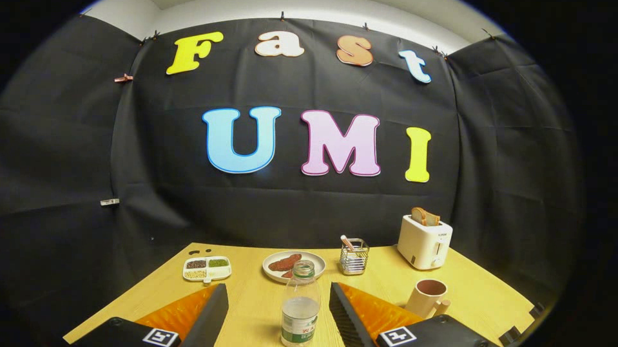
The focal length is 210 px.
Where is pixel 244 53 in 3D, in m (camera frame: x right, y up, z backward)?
(-0.277, 0.679, -0.827)

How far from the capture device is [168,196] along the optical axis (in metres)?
0.771

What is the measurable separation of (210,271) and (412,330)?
63.2 centimetres

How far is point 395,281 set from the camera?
0.528 m

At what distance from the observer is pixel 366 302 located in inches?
4.07

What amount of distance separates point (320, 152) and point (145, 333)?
0.861m

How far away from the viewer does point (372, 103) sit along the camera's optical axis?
935 millimetres

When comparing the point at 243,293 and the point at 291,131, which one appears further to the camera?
the point at 291,131

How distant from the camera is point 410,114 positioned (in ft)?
3.211

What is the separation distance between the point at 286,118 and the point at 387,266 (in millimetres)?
759

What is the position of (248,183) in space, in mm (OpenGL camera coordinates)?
(-243, -42, -825)

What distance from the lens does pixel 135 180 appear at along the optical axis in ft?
2.357

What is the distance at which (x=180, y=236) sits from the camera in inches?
31.02

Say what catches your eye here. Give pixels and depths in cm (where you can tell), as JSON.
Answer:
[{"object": "plate", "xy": [270, 273], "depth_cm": 54.6}, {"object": "toaster", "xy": [424, 242], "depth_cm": 59.1}, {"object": "wire holder", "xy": [354, 257]}, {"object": "divided dish", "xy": [207, 269], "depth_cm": 53.1}]

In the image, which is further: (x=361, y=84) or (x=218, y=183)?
(x=361, y=84)

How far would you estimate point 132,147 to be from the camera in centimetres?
71.6

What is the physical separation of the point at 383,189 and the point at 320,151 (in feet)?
1.167

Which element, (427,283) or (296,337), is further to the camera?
(427,283)
